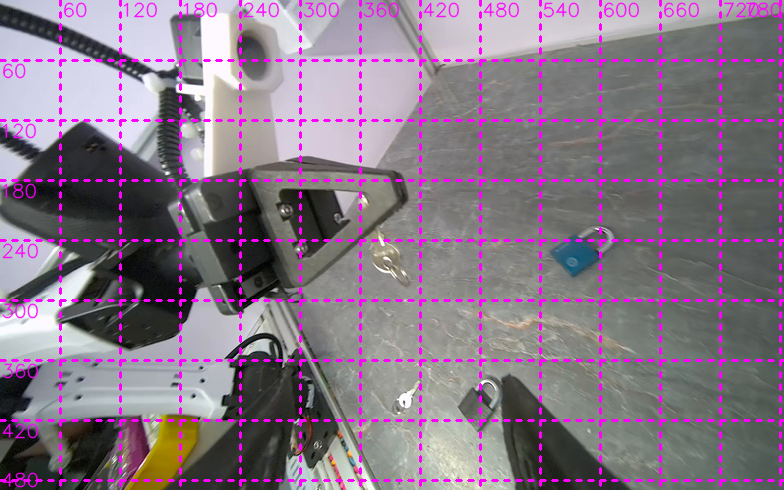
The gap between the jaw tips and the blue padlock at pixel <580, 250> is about 12.3 inches.
